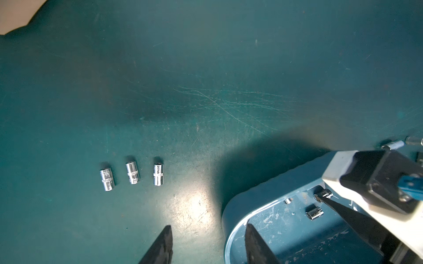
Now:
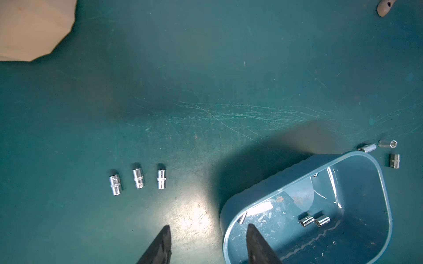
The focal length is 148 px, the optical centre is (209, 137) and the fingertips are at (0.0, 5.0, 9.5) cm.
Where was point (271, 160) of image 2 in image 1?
[281, 156]
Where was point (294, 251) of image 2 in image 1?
[302, 255]
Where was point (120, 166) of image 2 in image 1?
[112, 159]
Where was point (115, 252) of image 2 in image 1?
[109, 250]
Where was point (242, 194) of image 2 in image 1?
[248, 194]
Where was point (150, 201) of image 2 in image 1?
[146, 198]
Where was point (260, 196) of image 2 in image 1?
[268, 197]
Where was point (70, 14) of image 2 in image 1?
out of view
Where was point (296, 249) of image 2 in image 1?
[304, 253]
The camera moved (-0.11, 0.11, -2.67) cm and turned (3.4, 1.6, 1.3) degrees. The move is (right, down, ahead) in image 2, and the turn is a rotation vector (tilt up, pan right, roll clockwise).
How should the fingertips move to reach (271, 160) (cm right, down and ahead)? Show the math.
Match in image 1: (281, 156)
Lens distortion: small
With the camera's turn undone = (281, 156) rotated by (-3.4, -1.6, -1.3) degrees = (277, 163)
Parallax in x = 277 - 271 = 6 px, too small to triangulate
Estimated depth ~ 24.6 cm
Right of the camera ~ 10.2 cm
Down from the camera ~ 3.6 cm
From the fingertips = (right, down, depth) - fingertips = (10.2, 3.6, 24.6) - (0.0, 5.0, 9.5) = (10.2, -1.4, 15.1) cm
Between the fingers? no
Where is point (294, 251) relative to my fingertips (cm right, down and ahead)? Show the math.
Match in image 1: (302, 255)
Lens distortion: small
With the camera's turn undone = (302, 255) rotated by (-3.4, -1.6, -1.3) degrees = (304, 266)
Parallax in y = 266 - 251 = 15 px
Pixels from centre = 266 - 137 = 129 px
Depth = (focal length * move down - pixels from centre * move ahead) / parallax = (148 * 0.11 - 129 * (-2.67)) / 15 = (16.28 - (-344.43)) / 15 = 360.71 / 15 = 24.0 cm
Right of the camera ~ 13.8 cm
Down from the camera ~ 17.3 cm
From the fingertips = (right, down, depth) - fingertips = (13.8, 17.3, 24.0) - (0.0, 5.0, 9.5) = (13.8, 12.3, 14.5) cm
Between the fingers? no
